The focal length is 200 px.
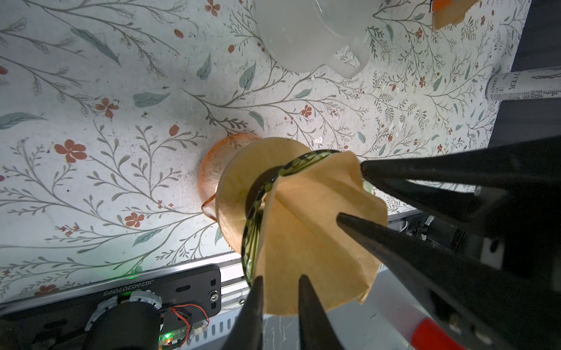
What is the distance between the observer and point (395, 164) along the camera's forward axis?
4.09 inches

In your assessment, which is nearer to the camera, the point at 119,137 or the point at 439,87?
the point at 119,137

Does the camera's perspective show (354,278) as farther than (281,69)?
No

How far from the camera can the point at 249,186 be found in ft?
0.470

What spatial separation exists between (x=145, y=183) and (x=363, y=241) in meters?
0.209

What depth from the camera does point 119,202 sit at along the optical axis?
197mm

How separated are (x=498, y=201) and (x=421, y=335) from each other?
773 millimetres

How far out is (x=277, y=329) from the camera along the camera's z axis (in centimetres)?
33.9

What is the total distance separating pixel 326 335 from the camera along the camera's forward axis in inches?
2.43

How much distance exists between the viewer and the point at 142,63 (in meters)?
0.179

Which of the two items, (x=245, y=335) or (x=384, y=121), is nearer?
(x=245, y=335)

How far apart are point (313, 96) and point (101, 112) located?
23.0 centimetres

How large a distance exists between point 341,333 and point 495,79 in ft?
2.148

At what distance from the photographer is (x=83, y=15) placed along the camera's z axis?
0.514 feet

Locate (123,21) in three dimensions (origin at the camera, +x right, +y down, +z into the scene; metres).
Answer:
(-0.134, -0.123, 0.167)

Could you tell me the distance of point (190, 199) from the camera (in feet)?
0.743

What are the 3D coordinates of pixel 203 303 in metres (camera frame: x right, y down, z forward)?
(-0.100, 0.156, 0.255)

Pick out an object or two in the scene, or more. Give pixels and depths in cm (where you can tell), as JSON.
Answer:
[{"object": "wooden collar", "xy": [233, 194], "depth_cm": 14.0}, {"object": "orange glass jug", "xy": [209, 169]}]
